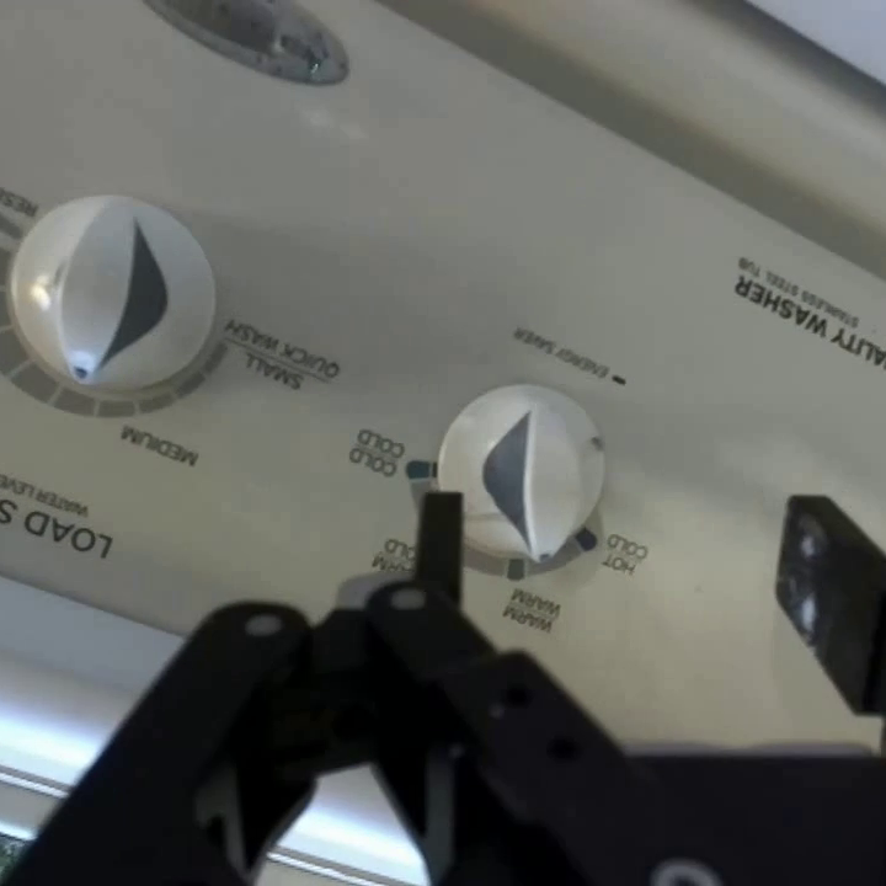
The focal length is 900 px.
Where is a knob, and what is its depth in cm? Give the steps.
Pixel: (111, 272)
Endpoints: (113, 196), (113, 390)
Size in pixels = 390 - 196 = 194 px
Physical size ~ 3.8 cm
Depth = focal length * physical size / size in pixels = 900 * 3.8 / 194 = 17.6 cm
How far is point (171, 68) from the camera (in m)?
0.188
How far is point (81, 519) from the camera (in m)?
0.195
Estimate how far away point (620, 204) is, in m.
0.215
